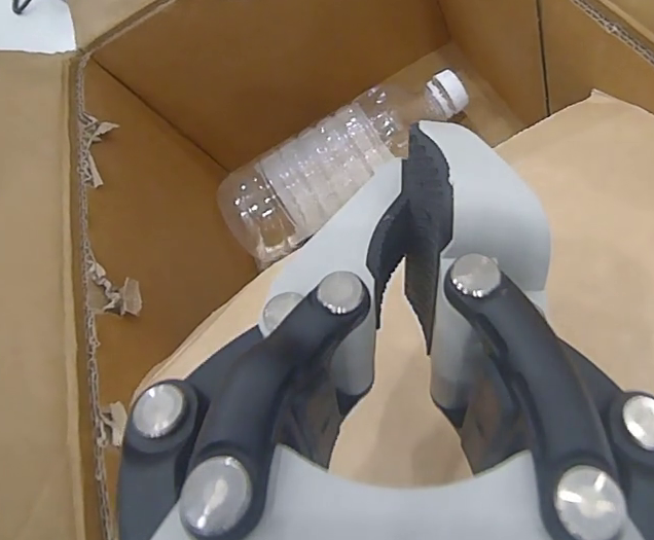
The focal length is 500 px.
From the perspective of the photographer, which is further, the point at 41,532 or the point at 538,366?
the point at 41,532

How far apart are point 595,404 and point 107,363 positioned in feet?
0.603

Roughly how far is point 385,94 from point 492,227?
1.021ft

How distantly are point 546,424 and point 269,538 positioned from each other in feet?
0.120

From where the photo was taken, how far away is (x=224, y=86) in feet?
1.096

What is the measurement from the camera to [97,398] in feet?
0.651

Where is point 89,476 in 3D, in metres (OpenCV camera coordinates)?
(-0.074, 0.063, 0.181)

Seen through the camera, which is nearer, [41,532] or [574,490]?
[574,490]

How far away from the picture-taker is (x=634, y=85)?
17.5cm

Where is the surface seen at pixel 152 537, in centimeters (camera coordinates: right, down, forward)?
(-2.1, 3.1, 6.9)

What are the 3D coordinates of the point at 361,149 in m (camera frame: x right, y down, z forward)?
(0.020, -0.086, 0.360)

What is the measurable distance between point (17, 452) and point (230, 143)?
0.246 meters

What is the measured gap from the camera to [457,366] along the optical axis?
3.54 inches

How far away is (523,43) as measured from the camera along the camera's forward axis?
0.242 metres

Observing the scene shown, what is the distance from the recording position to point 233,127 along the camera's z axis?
364 millimetres

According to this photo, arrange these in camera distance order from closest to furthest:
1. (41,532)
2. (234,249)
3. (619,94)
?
(41,532), (619,94), (234,249)

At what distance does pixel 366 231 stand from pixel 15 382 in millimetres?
149

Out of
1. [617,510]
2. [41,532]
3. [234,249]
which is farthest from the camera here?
[234,249]

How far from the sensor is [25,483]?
17.4cm

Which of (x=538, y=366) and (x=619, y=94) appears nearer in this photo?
(x=538, y=366)

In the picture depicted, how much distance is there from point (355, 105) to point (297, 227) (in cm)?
10.3

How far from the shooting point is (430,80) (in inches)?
14.09

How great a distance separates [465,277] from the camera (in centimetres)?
8.1
